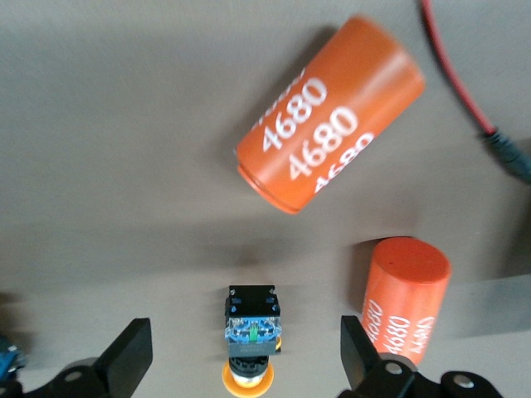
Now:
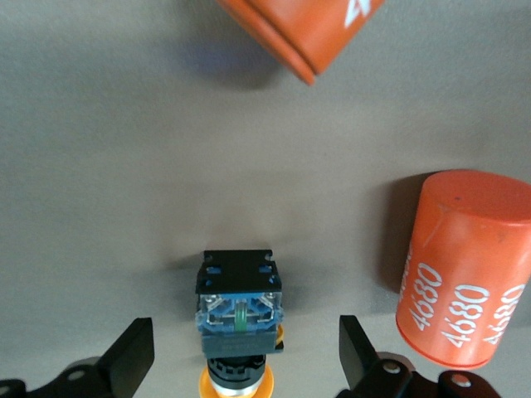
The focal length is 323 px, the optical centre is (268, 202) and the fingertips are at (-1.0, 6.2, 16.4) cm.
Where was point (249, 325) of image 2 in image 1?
[259, 337]
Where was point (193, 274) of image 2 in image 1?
[222, 301]
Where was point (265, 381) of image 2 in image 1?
[268, 373]
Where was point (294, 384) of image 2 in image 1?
[288, 376]
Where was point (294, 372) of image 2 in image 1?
[288, 367]
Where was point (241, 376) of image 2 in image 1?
[252, 369]
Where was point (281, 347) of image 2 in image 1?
[279, 350]
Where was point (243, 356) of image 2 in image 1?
[254, 356]
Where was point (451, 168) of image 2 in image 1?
[395, 235]
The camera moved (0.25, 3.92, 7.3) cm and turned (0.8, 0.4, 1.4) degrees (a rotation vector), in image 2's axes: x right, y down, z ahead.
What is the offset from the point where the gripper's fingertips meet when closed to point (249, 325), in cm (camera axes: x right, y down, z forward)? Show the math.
In image 1: (259, 337)
Lens distortion: small
Corrected for the turn = (259, 337) rotated by (-0.8, -0.4, -1.4) degrees = (260, 343)
Parallax in y = 343 − 325 = 18 px
Pixels from centre = 343 − 202 = 141 px
Depth = (focal length × move down − pixels from centre × move ahead) / parallax = (323 × 3.92 − 141 × 7.3) / 18 = (1266.16 − 1029.3) / 18 = 236.86 / 18 = 13.2 cm
Right of the camera = (x − centre x) × depth / focal length = (249 − 268) × 13.2 / 323 = -0.8 cm
Down from the camera = (y − centre y) × depth / focal length = (325 − 202) × 13.2 / 323 = 5.0 cm
Offset = (right, down, depth) − fingertips = (-0.8, 5.0, 13.2) − (-1.0, 6.2, 16.4) = (0.2, -1.2, -3.2) cm
Between the fingers? maybe
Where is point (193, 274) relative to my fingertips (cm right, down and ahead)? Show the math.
In image 1: (222, 301)
Lens distortion: small
Corrected for the turn = (222, 301) rotated by (-0.8, -0.4, -1.4) degrees = (222, 307)
Parallax in y = 307 − 274 = 33 px
Pixels from centre = 307 − 202 = 105 px
Depth = (focal length × move down − pixels from centre × move ahead) / parallax = (323 × 3.92 − 105 × 7.3) / 33 = (1266.16 − 766.5) / 33 = 499.66 / 33 = 15.1 cm
Right of the camera = (x − centre x) × depth / focal length = (193 − 268) × 15.1 / 323 = -3.5 cm
Down from the camera = (y − centre y) × depth / focal length = (274 − 202) × 15.1 / 323 = 3.4 cm
Offset = (right, down, depth) − fingertips = (-3.5, 3.4, 15.1) − (-1.0, 6.2, 16.4) = (-2.5, -2.8, -1.3) cm
Between the fingers? no
